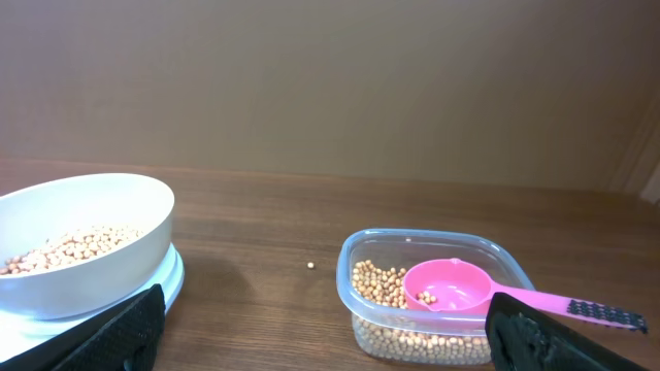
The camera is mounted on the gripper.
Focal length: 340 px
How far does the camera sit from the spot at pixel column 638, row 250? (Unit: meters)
~0.450 m
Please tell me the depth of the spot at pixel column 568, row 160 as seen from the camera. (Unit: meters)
~0.598 m
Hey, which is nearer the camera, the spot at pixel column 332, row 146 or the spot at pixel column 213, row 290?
The spot at pixel column 213, row 290
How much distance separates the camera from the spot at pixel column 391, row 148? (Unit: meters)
~0.606 m
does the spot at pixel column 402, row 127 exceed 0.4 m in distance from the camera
Yes
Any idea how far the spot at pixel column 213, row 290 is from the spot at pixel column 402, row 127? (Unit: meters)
~0.405 m
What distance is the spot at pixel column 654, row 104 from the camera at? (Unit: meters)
~0.548 m
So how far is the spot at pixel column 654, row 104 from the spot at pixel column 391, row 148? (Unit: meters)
~0.433 m
